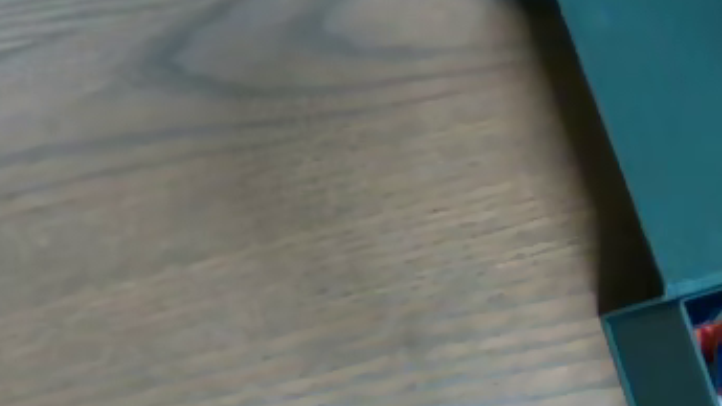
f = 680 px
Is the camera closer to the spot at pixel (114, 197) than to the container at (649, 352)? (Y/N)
N
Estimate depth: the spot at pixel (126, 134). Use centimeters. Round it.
37 cm
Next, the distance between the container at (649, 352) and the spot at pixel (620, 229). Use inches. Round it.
3 in
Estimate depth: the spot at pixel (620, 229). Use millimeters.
355 mm
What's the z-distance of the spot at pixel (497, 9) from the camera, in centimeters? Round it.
39 cm
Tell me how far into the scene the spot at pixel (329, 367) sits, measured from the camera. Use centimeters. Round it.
34 cm
